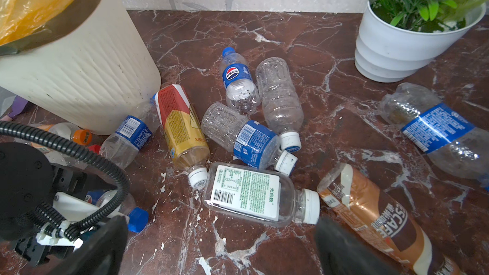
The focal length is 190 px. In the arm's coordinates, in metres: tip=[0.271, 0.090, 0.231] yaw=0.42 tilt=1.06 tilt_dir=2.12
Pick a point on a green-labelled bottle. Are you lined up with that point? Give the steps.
Green-labelled bottle: pixel (244, 194)
Where the gripper would land if lowered straight down: (250, 239)
Offset right in the picture ≈ 0.000 m
Offset up in the picture ≈ 0.050 m
Picture right, in the arm's axes = (cos(yaw), sin(yaw)) = (cos(0.42), sin(0.42)) = (0.913, 0.408)
Picture up, in the arm's axes = (-sin(yaw), cos(yaw)) = (-0.408, 0.913)
Move = offset right × picture right + offset up × picture up = 0.000 × (0.913, 0.408) + 0.050 × (-0.408, 0.913) = (-0.020, 0.046) m
Target = tip + move = (0.271, 0.090) + (-0.020, 0.046) = (0.251, 0.136) m
Distance to move = √((-0.020)² + 0.046²) = 0.050 m
Lined up (within 0.02 m)? 0.050 ≥ 0.02, so no
